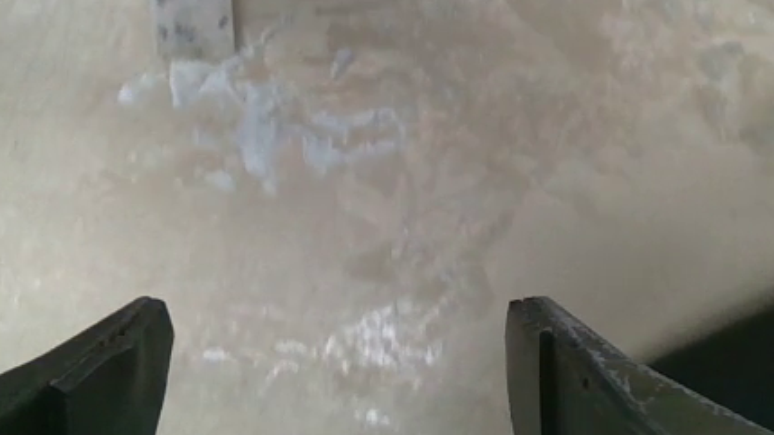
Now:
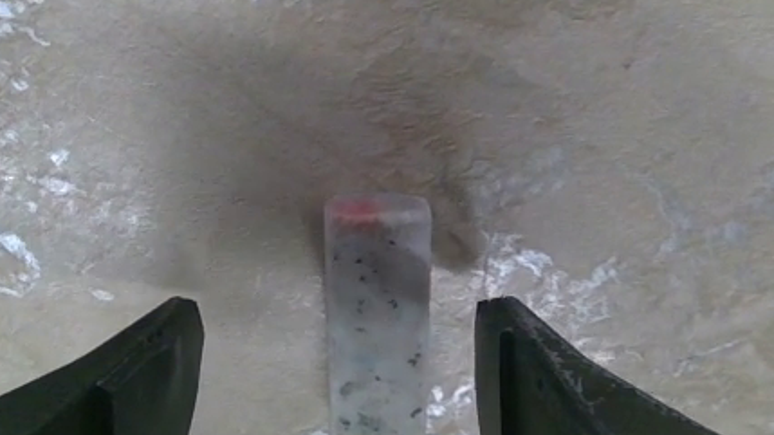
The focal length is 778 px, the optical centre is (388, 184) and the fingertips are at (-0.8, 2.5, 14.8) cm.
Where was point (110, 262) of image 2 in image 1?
out of view
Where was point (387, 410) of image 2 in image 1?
[198, 19]
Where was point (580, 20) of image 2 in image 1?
out of view
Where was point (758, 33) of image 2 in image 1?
out of view
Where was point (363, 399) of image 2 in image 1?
[177, 7]
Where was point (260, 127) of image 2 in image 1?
out of view
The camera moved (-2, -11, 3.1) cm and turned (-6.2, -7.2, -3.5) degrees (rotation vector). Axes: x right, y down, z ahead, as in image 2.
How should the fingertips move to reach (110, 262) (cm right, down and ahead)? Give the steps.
Same point in image 1: out of view, so can't triangulate
Depth ≈ 15.5 cm
Right of the camera = (x - centre x) * depth / focal length = (110 - 388) * 15.5 / 778 = -5.5 cm
Down from the camera = (y - centre y) * depth / focal length = (262 - 184) * 15.5 / 778 = 1.6 cm
From the fingertips = (right, down, depth) - fingertips = (-5.5, 1.6, 15.5) - (-0.8, 2.5, 14.8) = (-4.7, -0.9, 0.7) cm
Is that point where the fingertips would close? maybe
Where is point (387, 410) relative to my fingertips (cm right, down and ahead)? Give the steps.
Same point in image 1: (198, 19)
Lens distortion: small
Without the rotation = (198, 19) rotated by (6.2, 7.2, 3.5) degrees = (308, -75)
Shift in y = -75 - 410 = -485 px
Pixels from centre = -75 - 184 = -259 px
Depth = (focal length * move down - pixels from centre * move ahead) / shift = (778 * (-11) - (-259) * 3.1) / (-485) = (-8558 - (-802.9)) / (-485) = -7755.1 / (-485) = 16.0 cm
Right of the camera = (x - centre x) * depth / focal length = (387 - 388) * 16.0 / 778 = 0.0 cm
Down from the camera = (y - centre y) * depth / focal length = (410 - 184) * 16.0 / 778 = 4.6 cm
From the fingertips = (right, down, depth) - fingertips = (0.0, 4.6, 16.0) - (-0.8, 2.5, 14.8) = (0.8, 2.1, 1.2) cm
Is that point where the fingertips would close? no
